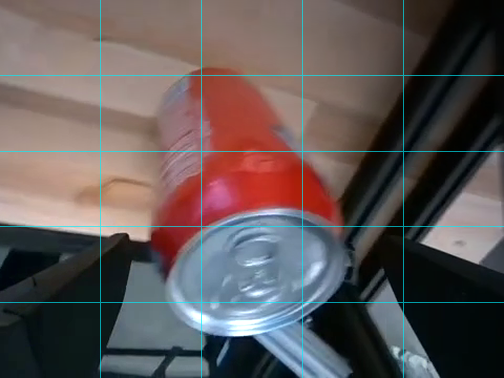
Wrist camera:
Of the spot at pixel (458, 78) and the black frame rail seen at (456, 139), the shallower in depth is the spot at pixel (458, 78).
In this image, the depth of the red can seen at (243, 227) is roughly 4 in.
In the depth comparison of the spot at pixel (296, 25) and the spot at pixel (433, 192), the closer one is the spot at pixel (296, 25).
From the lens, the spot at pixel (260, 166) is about 4 in away.
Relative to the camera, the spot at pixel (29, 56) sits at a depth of 6 in.
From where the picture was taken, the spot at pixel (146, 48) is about 7 in away.
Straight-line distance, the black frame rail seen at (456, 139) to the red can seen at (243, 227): 8 in.
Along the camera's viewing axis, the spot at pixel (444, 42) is 8 in out.
